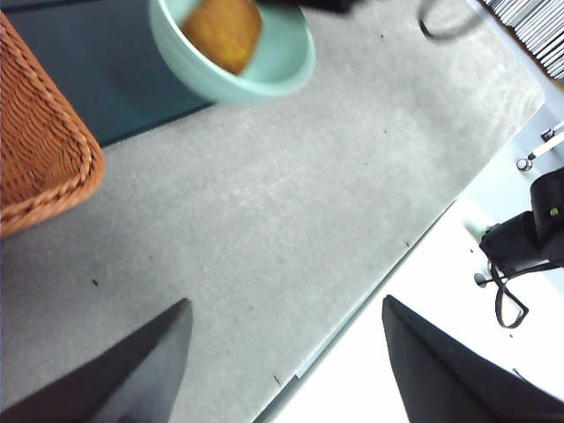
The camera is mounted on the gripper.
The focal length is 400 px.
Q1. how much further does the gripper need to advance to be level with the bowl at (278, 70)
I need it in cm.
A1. 26.7cm

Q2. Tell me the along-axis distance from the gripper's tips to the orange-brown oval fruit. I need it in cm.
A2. 24.0cm

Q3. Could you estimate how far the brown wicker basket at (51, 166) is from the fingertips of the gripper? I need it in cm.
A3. 24.5cm

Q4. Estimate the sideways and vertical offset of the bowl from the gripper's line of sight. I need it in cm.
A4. 1.0cm left, 6.5cm up

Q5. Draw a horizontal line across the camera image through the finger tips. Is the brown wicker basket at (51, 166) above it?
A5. yes

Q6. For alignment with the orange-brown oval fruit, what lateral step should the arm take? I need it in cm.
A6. 5.3cm left

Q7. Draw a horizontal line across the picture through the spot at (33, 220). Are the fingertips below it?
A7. yes

